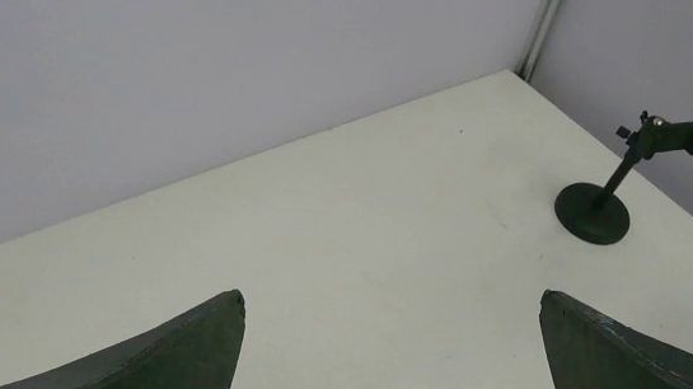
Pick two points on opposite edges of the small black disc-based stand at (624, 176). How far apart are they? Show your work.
Actual span ≈ 19.5 cm
Opposite edges: (575, 234), (671, 123)
Span in the image = √((671 - 575)² + (234 - 123)²) = 147 px
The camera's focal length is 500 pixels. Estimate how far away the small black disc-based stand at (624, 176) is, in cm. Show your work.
Depth = focal length · actual span / span in the image = 500 · 19.5 / 147 = 66.3 cm
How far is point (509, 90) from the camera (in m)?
0.906
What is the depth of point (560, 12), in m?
0.879
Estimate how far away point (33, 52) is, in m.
0.460
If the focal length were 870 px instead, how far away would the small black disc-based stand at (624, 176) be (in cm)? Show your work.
Depth = focal length · actual span / span in the image = 870 · 19.5 / 147 = 115.4 cm
